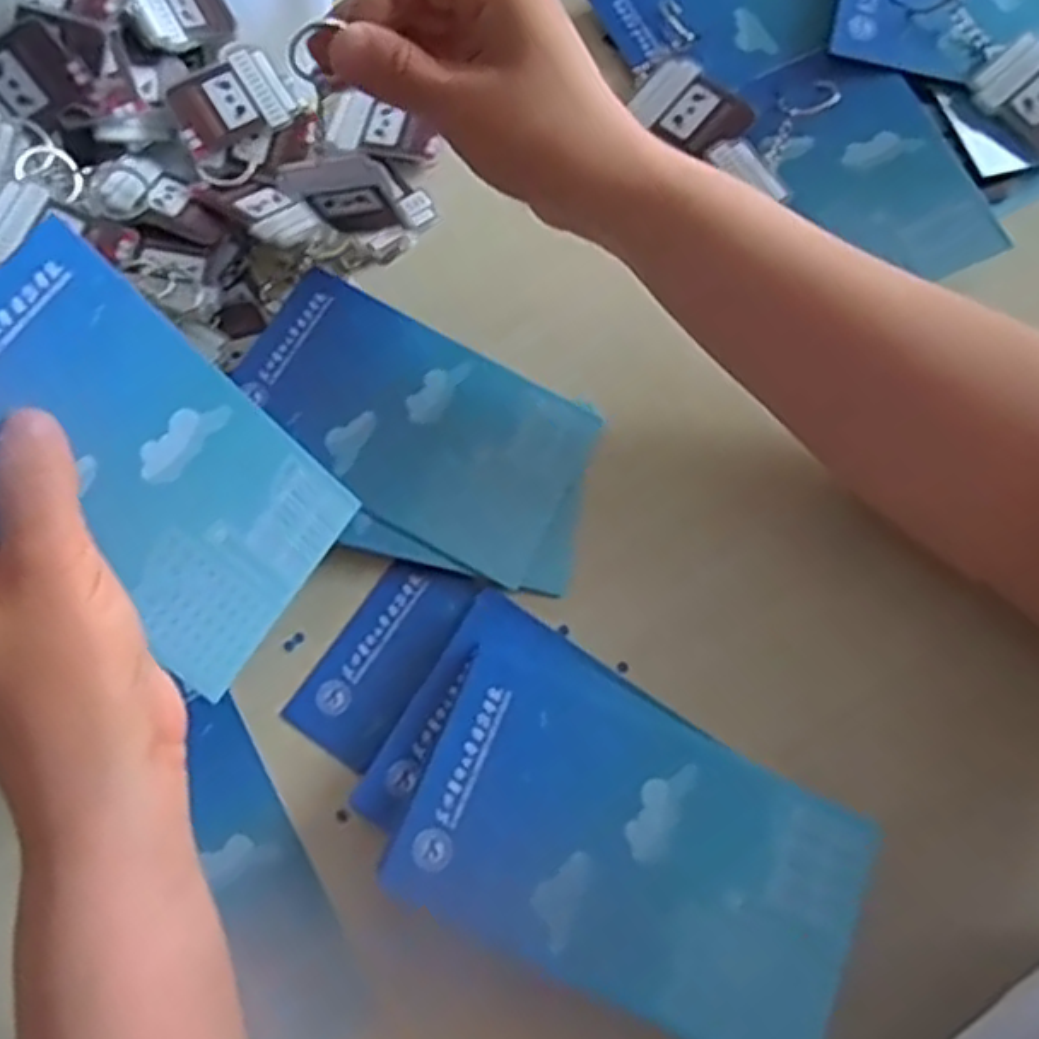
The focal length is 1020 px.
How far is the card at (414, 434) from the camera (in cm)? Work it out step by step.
Edge pixels: (230, 374), (574, 553)
Real size ≈ 15.1 cm
Apparent size = √((574 − 230)² + (553 − 374)²) = 388 px
Depth = focal length × real size ÷ apparent size = 1020 × 15.1 ÷ 388 = 39.7 cm
